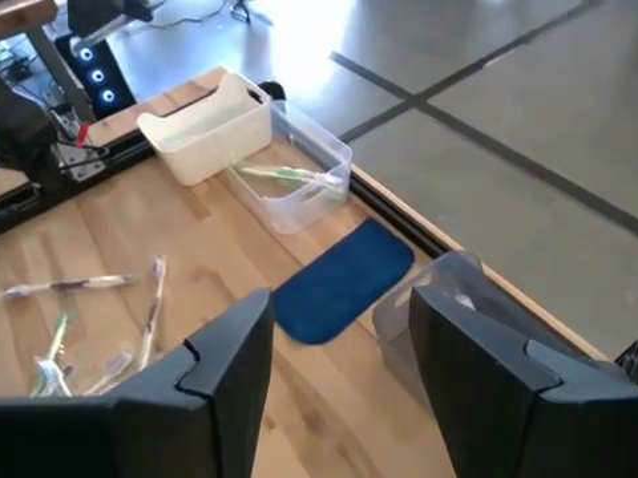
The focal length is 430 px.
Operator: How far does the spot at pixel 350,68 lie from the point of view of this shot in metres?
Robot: 2.4 m
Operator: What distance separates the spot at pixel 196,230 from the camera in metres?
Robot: 0.6 m
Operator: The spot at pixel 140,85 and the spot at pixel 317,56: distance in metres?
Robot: 1.1 m
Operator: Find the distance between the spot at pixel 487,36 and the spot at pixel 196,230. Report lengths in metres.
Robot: 2.5 m
